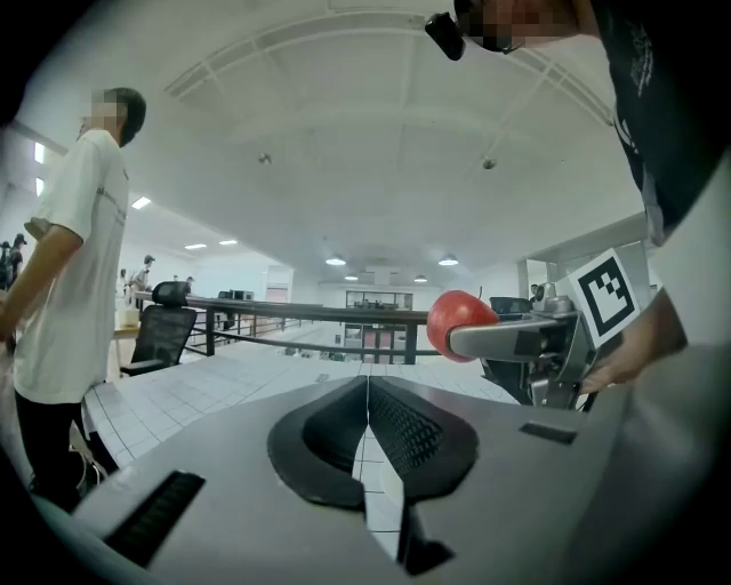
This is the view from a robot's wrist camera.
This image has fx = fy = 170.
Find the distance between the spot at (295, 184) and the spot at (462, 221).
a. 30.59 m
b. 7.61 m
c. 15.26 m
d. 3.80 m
d
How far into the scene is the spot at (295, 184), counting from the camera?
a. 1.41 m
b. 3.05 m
b
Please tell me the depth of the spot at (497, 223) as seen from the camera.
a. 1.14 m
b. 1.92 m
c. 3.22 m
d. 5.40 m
c
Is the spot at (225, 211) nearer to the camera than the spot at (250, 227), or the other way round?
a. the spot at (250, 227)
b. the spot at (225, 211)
b
